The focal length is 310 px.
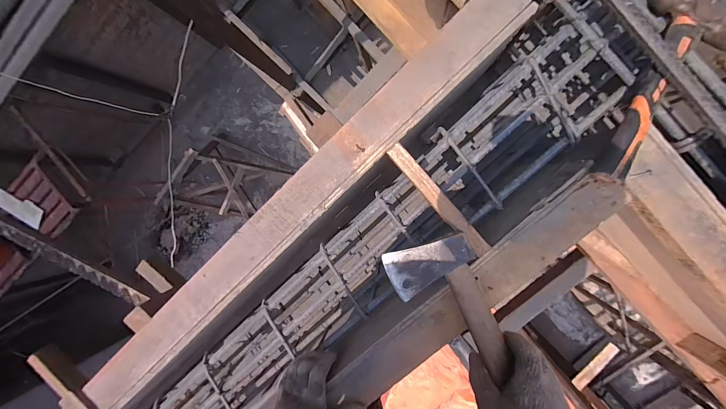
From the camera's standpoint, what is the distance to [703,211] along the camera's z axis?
0.400m

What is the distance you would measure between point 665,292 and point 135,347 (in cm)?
110.8

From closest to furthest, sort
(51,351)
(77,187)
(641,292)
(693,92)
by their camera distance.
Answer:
1. (693,92)
2. (641,292)
3. (51,351)
4. (77,187)

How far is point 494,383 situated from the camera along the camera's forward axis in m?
0.374

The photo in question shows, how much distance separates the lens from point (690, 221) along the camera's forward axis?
0.403 m

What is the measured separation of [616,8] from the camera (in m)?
0.370

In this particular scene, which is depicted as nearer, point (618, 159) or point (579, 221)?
point (618, 159)

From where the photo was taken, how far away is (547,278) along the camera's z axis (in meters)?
0.842

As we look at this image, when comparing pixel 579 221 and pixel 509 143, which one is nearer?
pixel 579 221

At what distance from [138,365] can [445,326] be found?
52.7cm

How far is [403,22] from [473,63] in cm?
43.4

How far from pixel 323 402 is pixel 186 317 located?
0.854 feet

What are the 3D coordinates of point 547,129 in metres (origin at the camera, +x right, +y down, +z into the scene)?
(0.369, -0.150, 0.619)

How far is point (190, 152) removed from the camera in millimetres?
2241

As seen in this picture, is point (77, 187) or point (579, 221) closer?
point (579, 221)

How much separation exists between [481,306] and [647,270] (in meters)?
0.641

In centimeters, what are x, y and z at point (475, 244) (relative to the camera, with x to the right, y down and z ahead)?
(15.8, 5.6, 43.6)

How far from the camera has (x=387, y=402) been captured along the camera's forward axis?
2024mm

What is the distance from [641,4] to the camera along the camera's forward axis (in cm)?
41.0

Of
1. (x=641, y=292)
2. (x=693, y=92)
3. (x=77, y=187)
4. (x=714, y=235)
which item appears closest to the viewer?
(x=693, y=92)

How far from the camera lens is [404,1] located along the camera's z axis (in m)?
0.736

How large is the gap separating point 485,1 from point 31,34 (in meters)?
2.784

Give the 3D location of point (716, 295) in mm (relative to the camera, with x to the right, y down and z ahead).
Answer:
(480, 124, 420)
